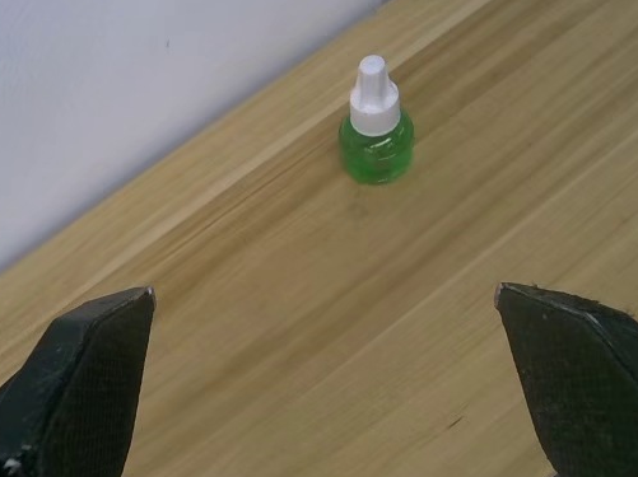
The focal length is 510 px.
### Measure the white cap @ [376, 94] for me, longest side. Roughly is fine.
0.04 metres

